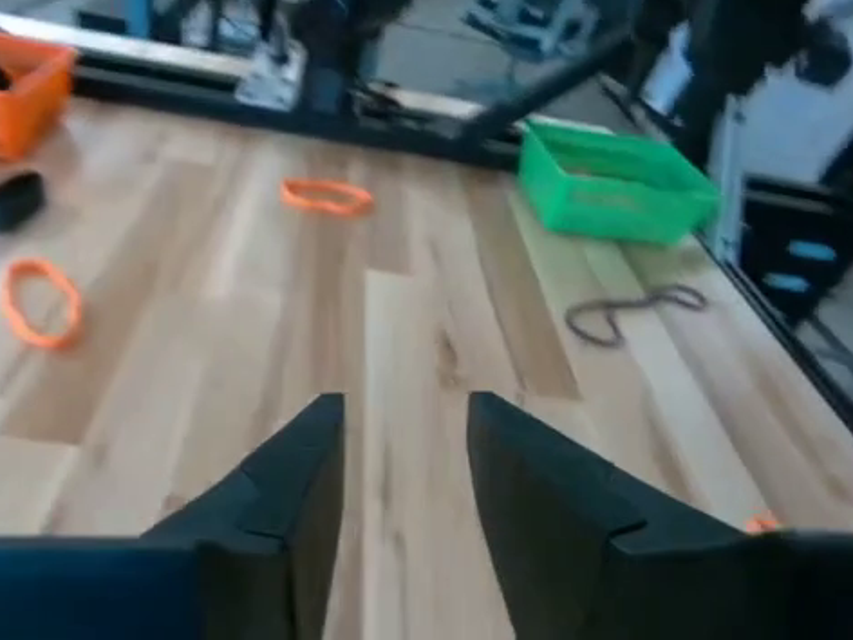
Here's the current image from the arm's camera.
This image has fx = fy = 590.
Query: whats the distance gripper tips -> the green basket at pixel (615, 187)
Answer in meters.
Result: 0.429 meters, roughly.
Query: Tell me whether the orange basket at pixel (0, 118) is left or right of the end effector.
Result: My answer: left.
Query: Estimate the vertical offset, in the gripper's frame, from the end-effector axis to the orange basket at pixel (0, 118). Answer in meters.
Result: You'd move 0.049 meters up.
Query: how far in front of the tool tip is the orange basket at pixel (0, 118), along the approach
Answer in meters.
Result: About 0.333 meters, forward only.
